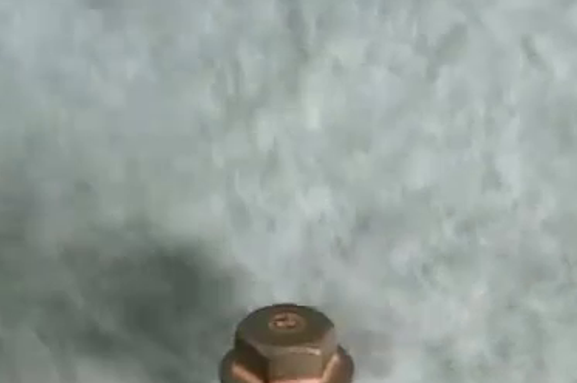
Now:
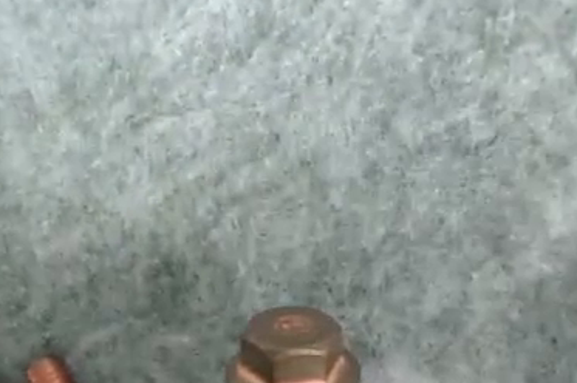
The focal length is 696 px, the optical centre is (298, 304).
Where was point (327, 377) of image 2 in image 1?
moved
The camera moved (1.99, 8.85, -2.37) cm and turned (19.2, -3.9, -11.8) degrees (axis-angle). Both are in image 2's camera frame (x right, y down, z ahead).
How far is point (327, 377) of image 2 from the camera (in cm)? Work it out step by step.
Match in image 1: it moved, so can't triangulate
Depth ≈ 10.5 cm
